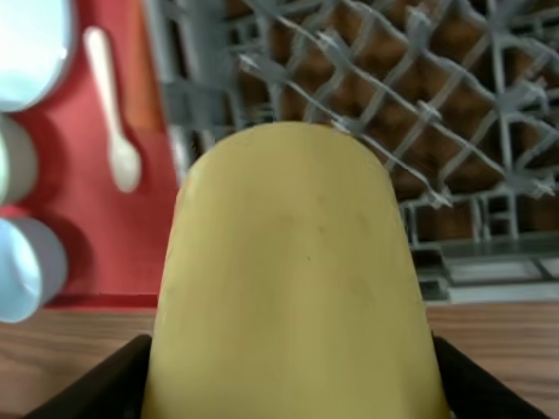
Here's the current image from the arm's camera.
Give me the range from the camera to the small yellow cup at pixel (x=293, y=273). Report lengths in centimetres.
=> I'd say 7.5 centimetres.
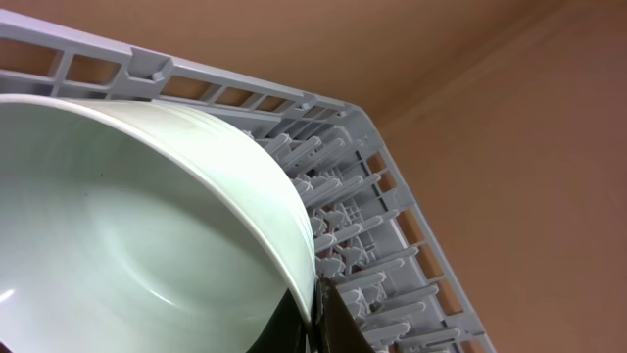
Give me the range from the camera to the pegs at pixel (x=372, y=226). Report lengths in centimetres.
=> I'd say 45.0 centimetres.
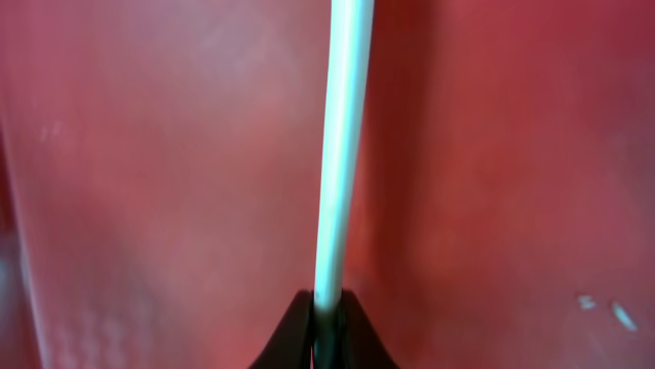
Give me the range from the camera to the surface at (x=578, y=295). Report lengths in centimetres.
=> I'd say 8.7 centimetres.
